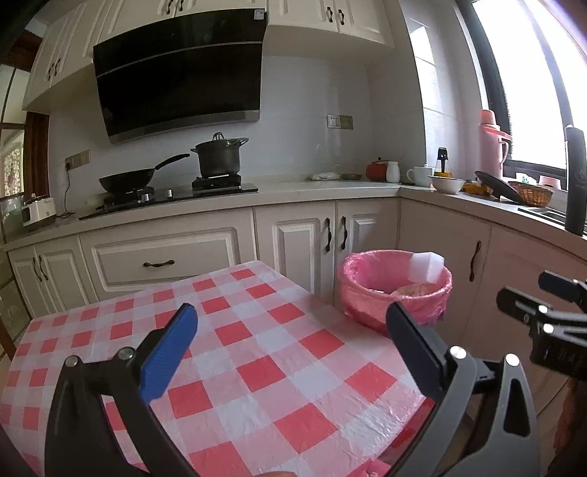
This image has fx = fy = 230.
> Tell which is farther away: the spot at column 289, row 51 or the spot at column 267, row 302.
The spot at column 289, row 51.
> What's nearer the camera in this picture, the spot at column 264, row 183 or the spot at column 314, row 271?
The spot at column 314, row 271.
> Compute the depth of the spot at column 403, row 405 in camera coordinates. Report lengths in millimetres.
209 millimeters.
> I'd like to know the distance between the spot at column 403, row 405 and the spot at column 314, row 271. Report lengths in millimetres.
671 millimeters.
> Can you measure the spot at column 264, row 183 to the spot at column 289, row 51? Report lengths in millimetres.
839 millimeters.
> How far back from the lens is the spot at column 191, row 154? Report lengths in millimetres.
1136 millimeters.
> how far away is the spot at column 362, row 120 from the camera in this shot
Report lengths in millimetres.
1299 millimeters.
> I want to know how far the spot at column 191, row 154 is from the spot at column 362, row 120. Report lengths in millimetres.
1080 millimeters.
